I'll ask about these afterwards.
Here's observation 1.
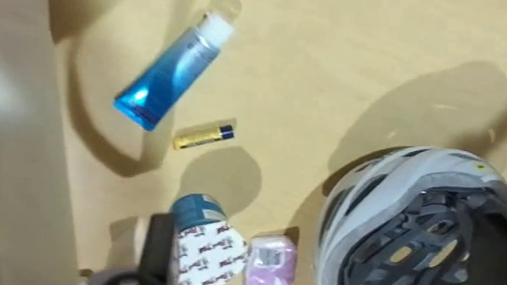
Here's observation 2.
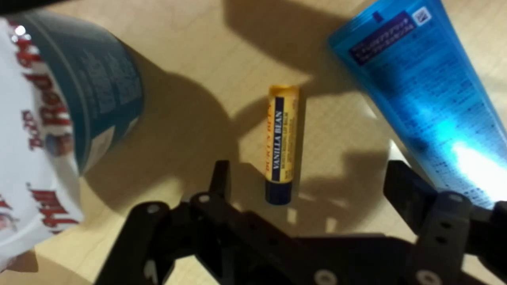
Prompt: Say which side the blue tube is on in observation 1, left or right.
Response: left

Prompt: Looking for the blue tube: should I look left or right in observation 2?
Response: right

